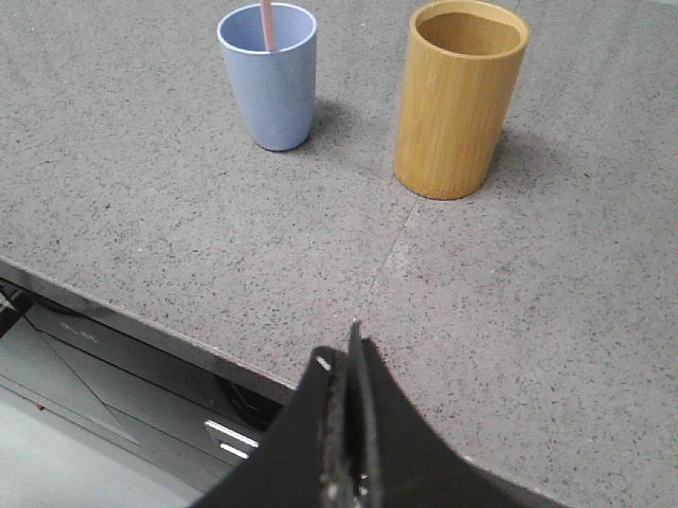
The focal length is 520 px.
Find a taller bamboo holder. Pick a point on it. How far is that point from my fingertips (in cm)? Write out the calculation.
Where the fingertips would meet: at (349, 384), depth: about 11.7 cm
Taller bamboo holder: at (467, 44), depth: about 40.7 cm
Forward = object depth - fingertip depth = 40.7 - 11.7 = 29.0 cm
Right of the fingertips: about 9.9 cm
Down from the fingertips: about -18.5 cm
Total distance = sqrt(forward^2 + right^2 + down^2) = sqrt(29.0^2 + 9.9^2 + (-18.5)^2) = 35.8 cm
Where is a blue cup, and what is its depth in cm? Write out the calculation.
Position in the image: (271, 82)
Opposite edges: (229, 77), (315, 77)
Apparent size = 315 - 229 = 86 px
Actual size: about 6.9 cm
Distance = focal length * actual size / apparent size = 520 * 6.9 / 86 = 41.7 cm
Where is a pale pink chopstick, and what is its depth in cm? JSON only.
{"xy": [265, 21], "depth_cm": 38.7}
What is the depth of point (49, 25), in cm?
63.1
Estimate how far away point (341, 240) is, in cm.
41.0
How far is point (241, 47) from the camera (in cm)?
44.0
